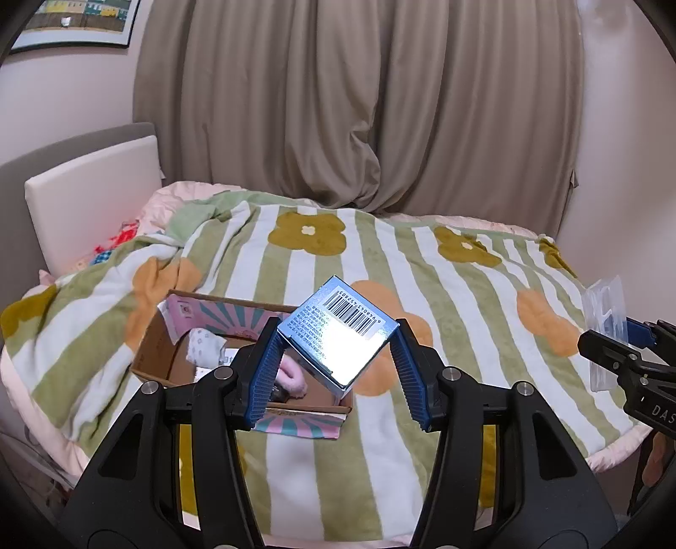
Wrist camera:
width of the small blue box located at (338, 334) in scene: 4cm.
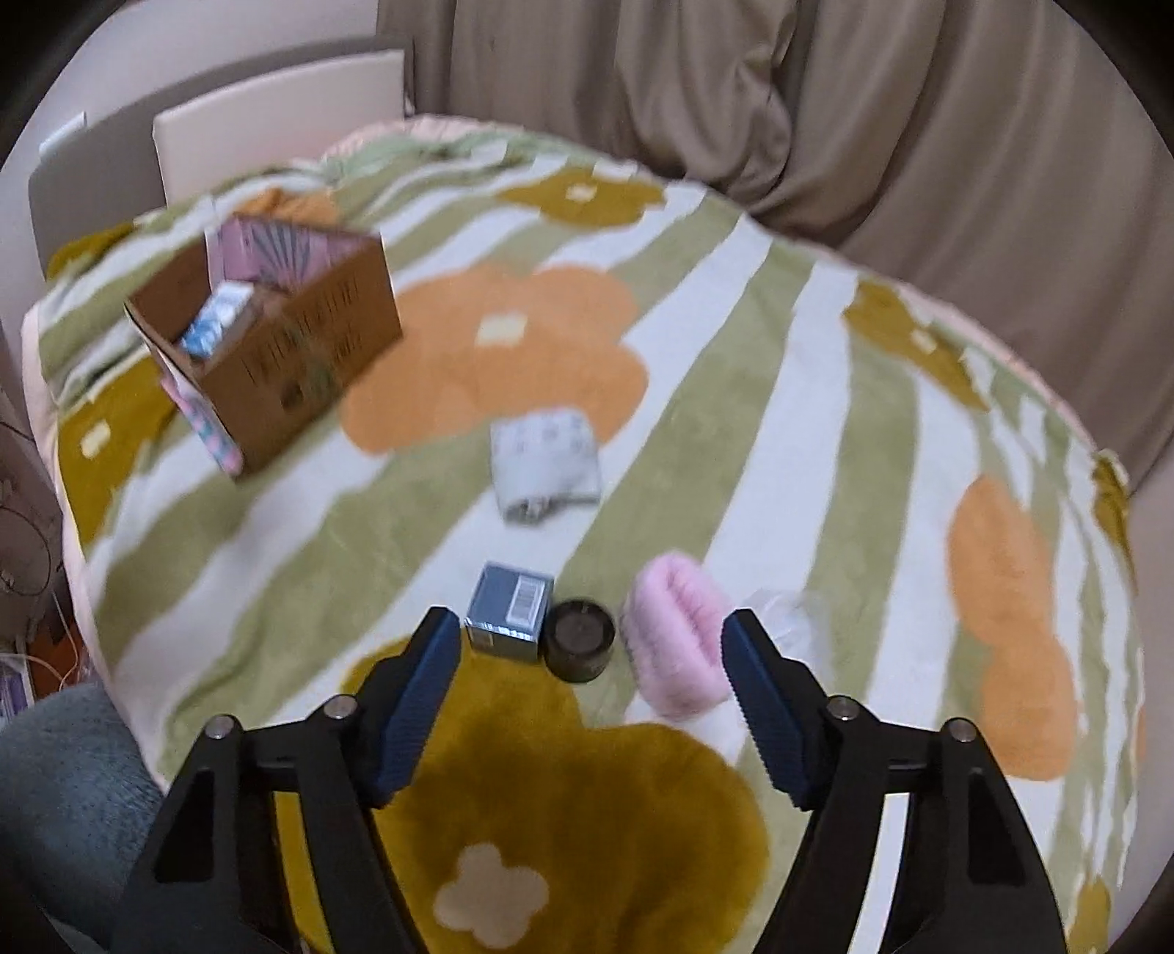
width of the dark round jar located at (579, 638) in scene: 3cm.
